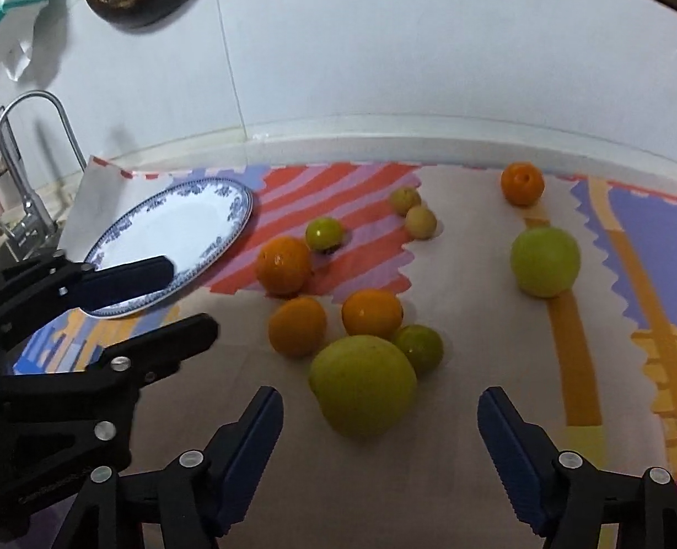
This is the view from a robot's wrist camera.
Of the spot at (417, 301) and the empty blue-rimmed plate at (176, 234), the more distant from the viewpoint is the empty blue-rimmed plate at (176, 234).
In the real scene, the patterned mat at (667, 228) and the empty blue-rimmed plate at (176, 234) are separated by 52.7cm, point to point.
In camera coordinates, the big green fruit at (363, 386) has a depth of 13.7cm.
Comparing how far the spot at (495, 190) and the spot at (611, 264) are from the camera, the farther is the spot at (495, 190).
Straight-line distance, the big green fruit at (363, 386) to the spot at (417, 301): 9.8cm.
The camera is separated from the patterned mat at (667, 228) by 23.0cm.
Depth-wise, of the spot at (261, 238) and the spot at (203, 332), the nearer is the spot at (203, 332).
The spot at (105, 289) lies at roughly 13.4cm from the camera.
